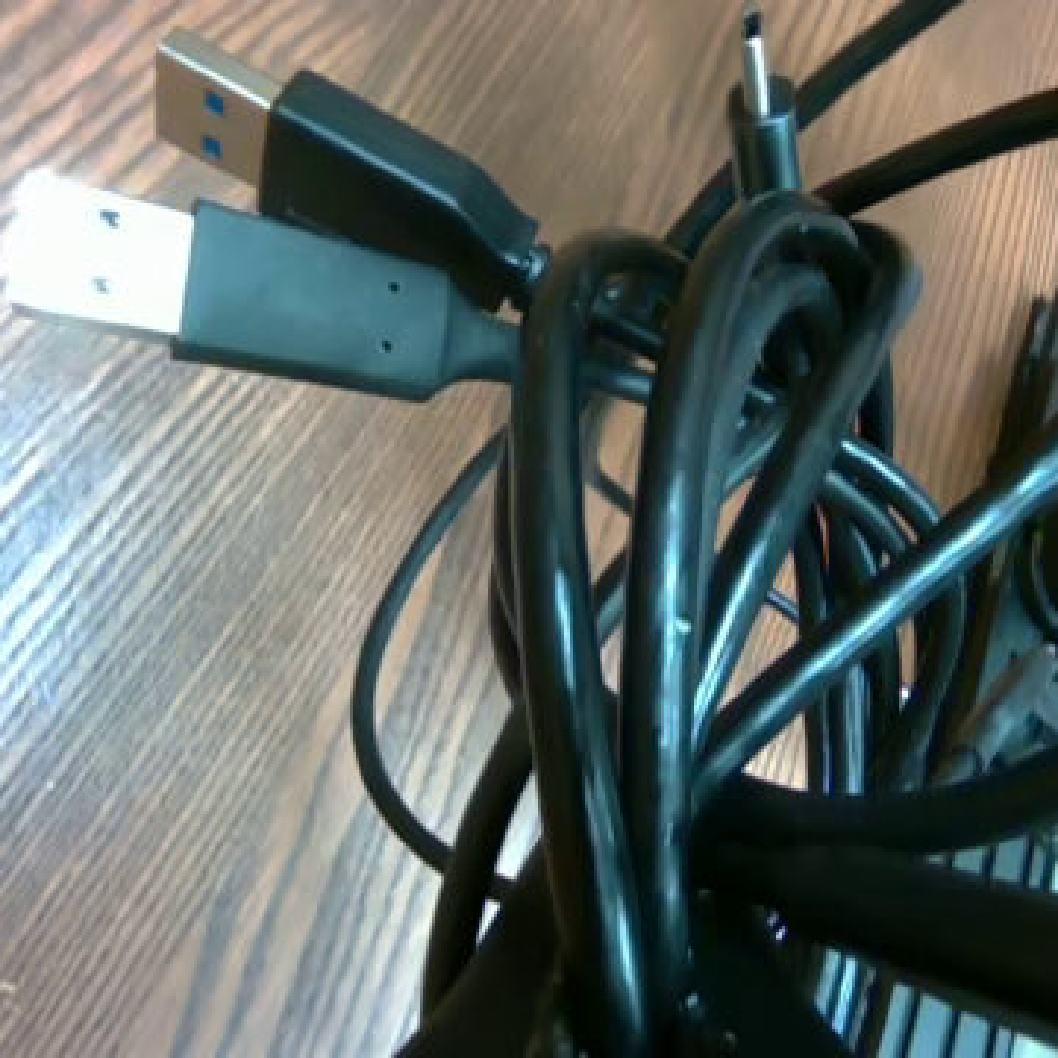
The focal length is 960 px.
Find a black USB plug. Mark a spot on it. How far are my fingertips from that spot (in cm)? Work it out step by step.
Where the fingertips would meet: pixel (640, 868), depth: about 9.5 cm
Black USB plug: pixel (271, 298), depth: about 8.9 cm
Forward = object depth - fingertip depth = 8.9 - 9.5 = -0.6 cm
Right of the fingertips: about -3.4 cm
Down from the fingertips: about -5.5 cm
Straight-line distance = sqrt(forward^2 + right^2 + down^2) = sqrt((-0.6)^2 + (-3.4)^2 + (-5.5)^2) = 6.5 cm
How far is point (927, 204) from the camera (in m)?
0.437
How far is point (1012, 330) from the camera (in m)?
0.453
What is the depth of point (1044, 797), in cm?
8.3
